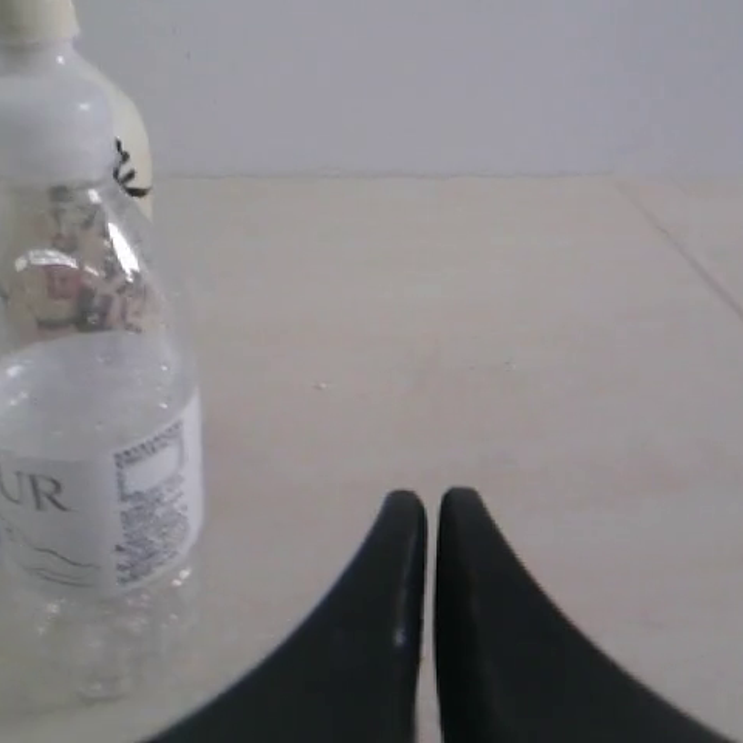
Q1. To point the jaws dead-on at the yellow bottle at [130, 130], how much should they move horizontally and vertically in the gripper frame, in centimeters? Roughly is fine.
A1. left 11, up 5

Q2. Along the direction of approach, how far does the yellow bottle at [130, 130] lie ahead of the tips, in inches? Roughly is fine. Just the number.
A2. 7

